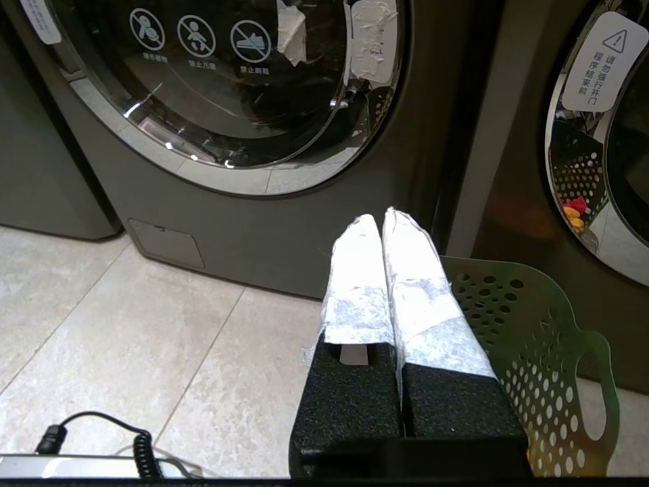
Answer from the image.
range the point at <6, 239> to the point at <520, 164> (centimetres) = 124.2
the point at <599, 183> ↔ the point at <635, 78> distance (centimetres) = 13.0
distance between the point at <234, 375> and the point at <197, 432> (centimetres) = 12.2
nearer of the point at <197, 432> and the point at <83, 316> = point at <197, 432>
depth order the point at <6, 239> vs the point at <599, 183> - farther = point at <6, 239>
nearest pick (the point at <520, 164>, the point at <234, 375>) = point at <520, 164>
